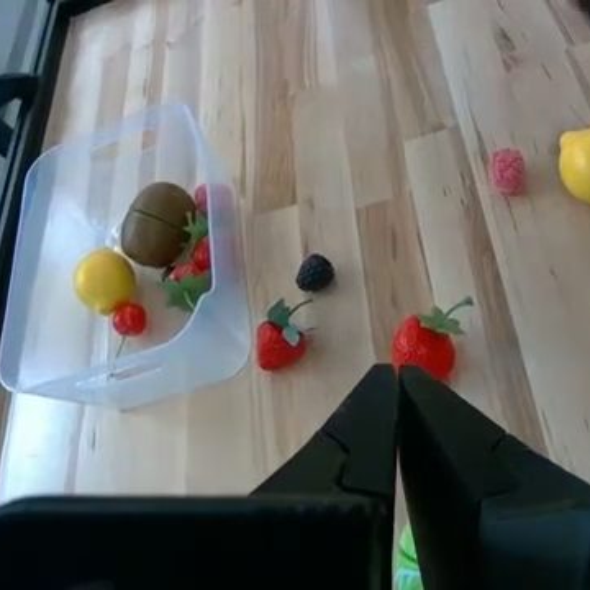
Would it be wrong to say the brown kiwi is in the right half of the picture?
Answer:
yes
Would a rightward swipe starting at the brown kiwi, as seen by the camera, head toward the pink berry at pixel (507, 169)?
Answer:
yes
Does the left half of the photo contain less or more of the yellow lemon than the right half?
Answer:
more
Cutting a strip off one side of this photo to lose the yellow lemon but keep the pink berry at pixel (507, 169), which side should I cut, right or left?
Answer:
left
